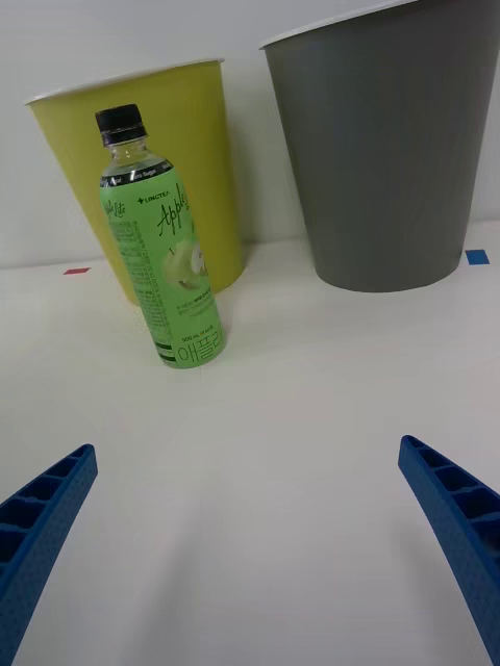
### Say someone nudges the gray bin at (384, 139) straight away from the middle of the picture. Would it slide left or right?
Right

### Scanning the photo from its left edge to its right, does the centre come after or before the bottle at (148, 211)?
After

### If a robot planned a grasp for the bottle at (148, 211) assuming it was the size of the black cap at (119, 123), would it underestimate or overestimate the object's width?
Underestimate

